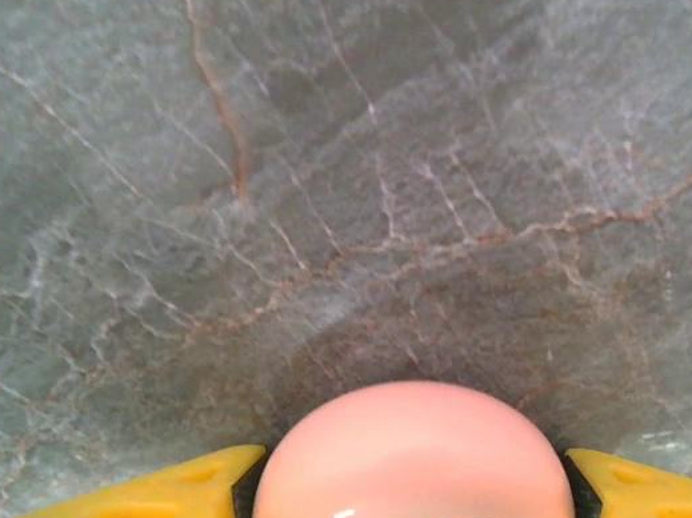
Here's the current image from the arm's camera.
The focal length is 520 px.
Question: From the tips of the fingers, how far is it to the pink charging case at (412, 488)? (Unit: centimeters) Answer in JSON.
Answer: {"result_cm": 2.5}

